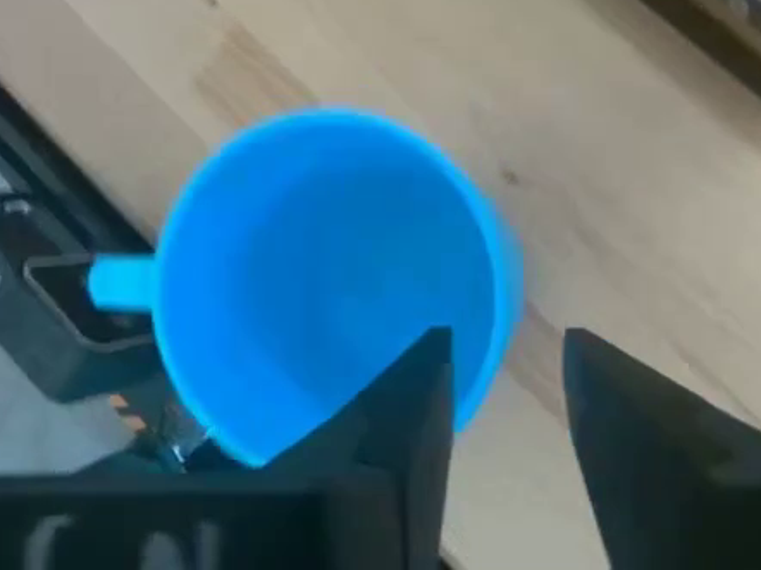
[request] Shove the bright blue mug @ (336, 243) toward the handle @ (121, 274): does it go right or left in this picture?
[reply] left
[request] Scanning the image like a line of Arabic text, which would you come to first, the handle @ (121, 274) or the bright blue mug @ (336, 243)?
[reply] the bright blue mug
